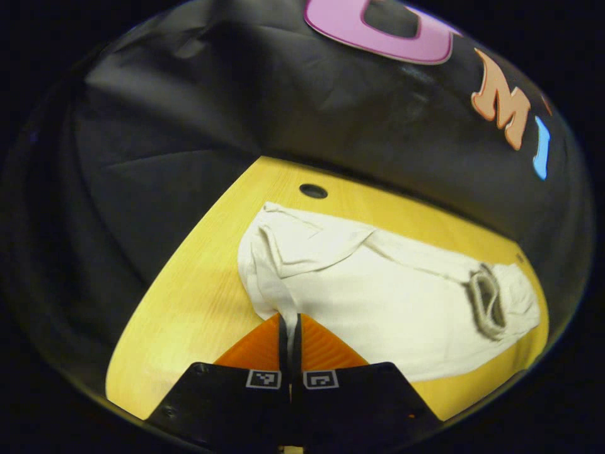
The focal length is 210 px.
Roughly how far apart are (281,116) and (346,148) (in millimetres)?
157

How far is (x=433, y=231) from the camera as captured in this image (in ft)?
1.187

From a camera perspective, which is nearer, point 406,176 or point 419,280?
point 419,280

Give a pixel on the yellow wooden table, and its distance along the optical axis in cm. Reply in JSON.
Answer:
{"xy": [185, 303], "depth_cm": 15.9}

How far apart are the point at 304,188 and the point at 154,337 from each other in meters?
0.364

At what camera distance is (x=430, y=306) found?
0.608ft

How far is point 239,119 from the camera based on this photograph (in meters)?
0.361

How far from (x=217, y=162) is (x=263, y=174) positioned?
0.122m

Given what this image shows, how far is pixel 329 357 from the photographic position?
0.086 meters

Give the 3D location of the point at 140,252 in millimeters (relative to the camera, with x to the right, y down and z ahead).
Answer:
(-446, 79, 424)

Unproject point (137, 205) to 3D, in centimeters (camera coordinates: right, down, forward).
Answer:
(-40.5, -6.4, 37.1)

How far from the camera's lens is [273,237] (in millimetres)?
239

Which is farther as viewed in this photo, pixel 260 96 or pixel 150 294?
pixel 260 96

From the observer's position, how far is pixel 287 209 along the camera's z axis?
29.7 cm

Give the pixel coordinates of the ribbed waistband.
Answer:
(484, 303)

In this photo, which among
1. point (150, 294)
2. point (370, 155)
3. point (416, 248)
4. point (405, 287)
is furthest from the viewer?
point (370, 155)

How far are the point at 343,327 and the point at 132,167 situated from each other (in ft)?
1.694

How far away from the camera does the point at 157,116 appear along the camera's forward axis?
0.913 ft

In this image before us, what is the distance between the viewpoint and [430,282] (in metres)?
0.217
